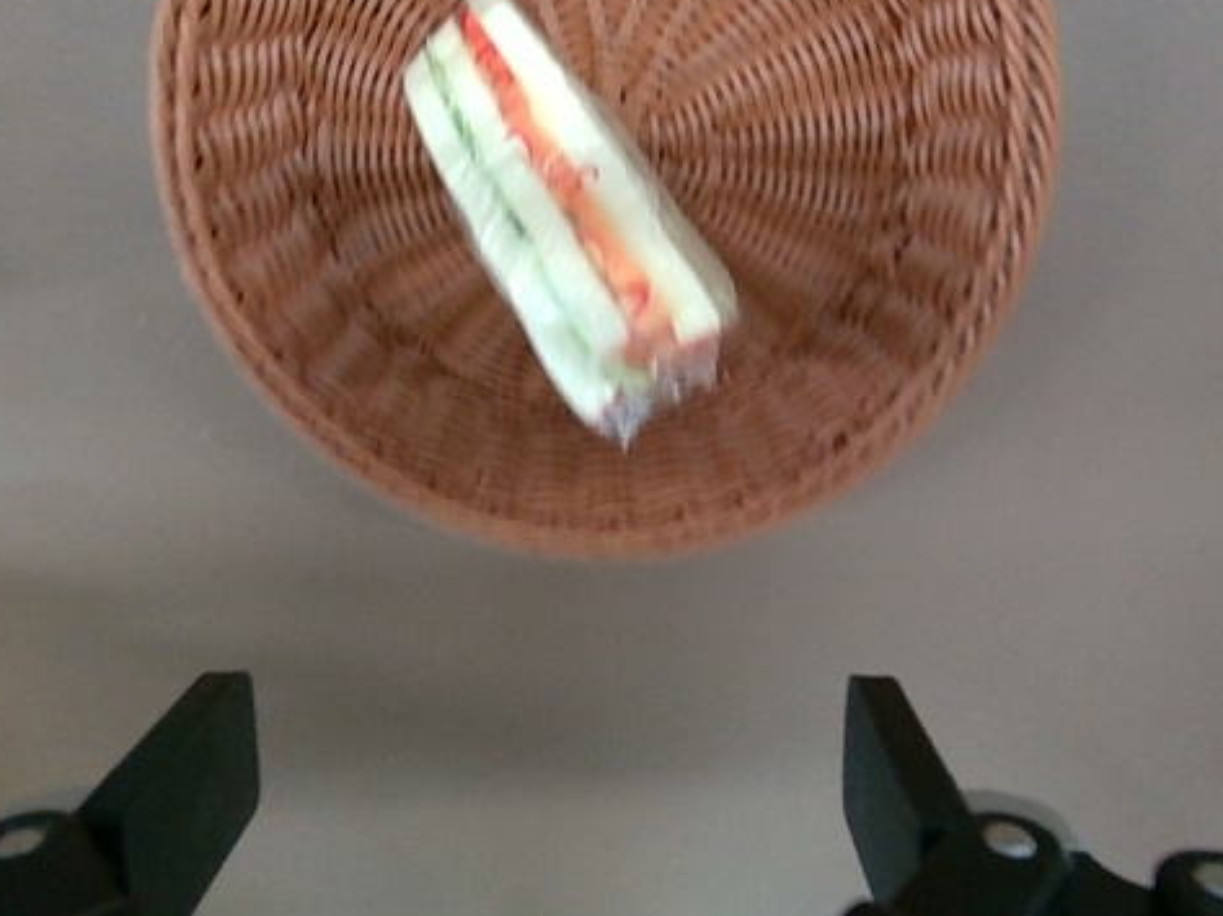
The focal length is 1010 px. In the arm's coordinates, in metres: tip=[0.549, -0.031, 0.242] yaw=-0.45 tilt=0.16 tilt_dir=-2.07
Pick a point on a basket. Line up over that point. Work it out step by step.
Basket: pixel (882, 47)
Where the gripper would land: (589, 417)
Error right in the picture: about 0.101 m
Error up in the picture: about 0.096 m
Picture right, in the arm's axes = (cos(yaw), sin(yaw)) = (cos(-0.45), sin(-0.45)) = (0.900, -0.435)
Picture up, in the arm's axes = (-sin(yaw), cos(yaw)) = (0.435, 0.900)
Move = error right * picture right + error up * picture up = 0.101 * (0.900, -0.435) + 0.096 * (0.435, 0.900) = (0.133, 0.042) m
New position = tip + move = (0.549, -0.031) + (0.133, 0.042) = (0.682, 0.011) m
Distance to move = sqrt(0.133^2 + 0.042^2) = 0.139 m
Already lined up (within 0.02 m)? 0.139 >= 0.02, so no
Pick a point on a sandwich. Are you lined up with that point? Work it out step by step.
Sandwich: pixel (567, 216)
Where the gripper would land: (589, 417)
Error right in the picture: about -0.007 m
Error up in the picture: about 0.051 m
Picture right, in the arm's axes = (cos(yaw), sin(yaw)) = (cos(-0.45), sin(-0.45)) = (0.900, -0.435)
Picture up, in the arm's axes = (-sin(yaw), cos(yaw)) = (0.435, 0.900)
Move = error right * picture right + error up * picture up = -0.007 * (0.900, -0.435) + 0.051 * (0.435, 0.900) = (0.016, 0.049) m
New position = tip + move = (0.549, -0.031) + (0.016, 0.049) = (0.565, 0.018) m
Distance to move = sqrt(0.016^2 + 0.049^2) = 0.052 m
Lined up (within 0.02 m)? 0.052 >= 0.02, so no
